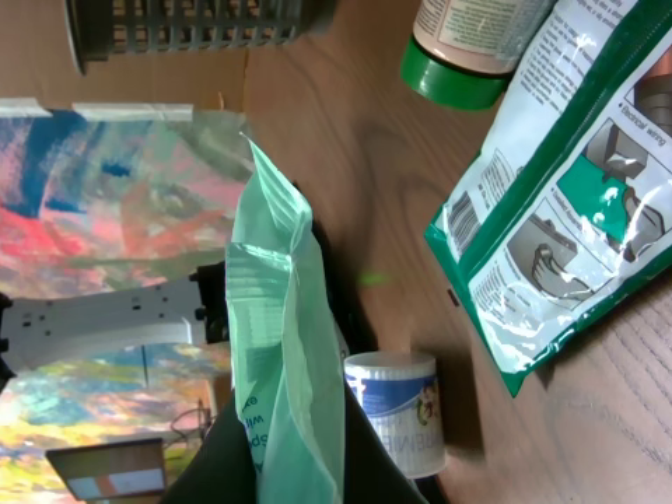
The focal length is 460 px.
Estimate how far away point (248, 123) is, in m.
0.93
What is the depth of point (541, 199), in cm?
23.3
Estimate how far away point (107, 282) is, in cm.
121.4
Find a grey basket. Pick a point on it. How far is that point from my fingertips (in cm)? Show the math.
Where the fingertips would meet: at (283, 416), depth ~ 9.5 cm
Grey basket: at (118, 27), depth ~ 44.3 cm
Forward = object depth - fingertip depth = 44.3 - 9.5 = 34.8 cm
Right of the fingertips ~ -16.3 cm
Down from the fingertips ~ -25.3 cm
Distance = sqrt(forward**2 + right**2 + down**2) = sqrt(34.8**2 + (-16.3)**2 + (-25.3)**2) = 46.0 cm
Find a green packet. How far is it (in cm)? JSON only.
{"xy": [594, 193], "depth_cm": 20.1}
